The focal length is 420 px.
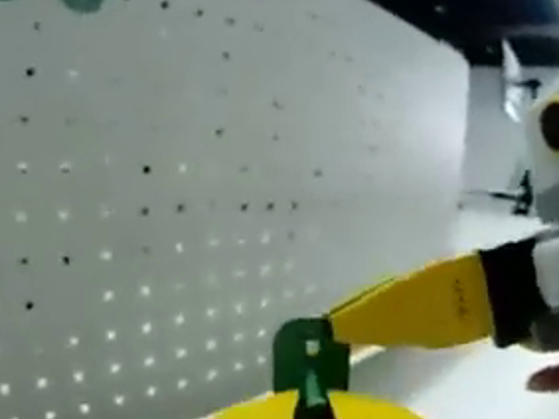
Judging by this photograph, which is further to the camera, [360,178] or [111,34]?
[360,178]

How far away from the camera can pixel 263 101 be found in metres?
0.297

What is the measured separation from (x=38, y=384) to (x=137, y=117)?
17.6 centimetres

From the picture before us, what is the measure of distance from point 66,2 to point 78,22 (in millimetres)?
14

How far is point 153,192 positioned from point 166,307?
0.078 metres

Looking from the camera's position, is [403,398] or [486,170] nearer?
[403,398]

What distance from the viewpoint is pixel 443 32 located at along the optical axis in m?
4.331

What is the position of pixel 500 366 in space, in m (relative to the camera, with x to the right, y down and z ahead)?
(0.246, 0.181, 0.403)

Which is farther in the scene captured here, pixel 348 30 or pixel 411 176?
pixel 411 176

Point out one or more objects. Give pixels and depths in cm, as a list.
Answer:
- hook (309, 358): 12.0 cm

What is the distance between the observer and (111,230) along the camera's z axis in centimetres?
23.6

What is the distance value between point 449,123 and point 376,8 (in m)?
0.200

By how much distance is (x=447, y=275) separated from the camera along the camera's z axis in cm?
10.7

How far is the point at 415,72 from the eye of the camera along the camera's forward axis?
1.402ft

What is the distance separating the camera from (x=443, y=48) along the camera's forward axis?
1.519ft

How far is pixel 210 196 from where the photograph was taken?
0.281m

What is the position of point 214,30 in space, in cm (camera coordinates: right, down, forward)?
(-4.5, -11.8, 25.8)

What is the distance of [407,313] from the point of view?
108 mm
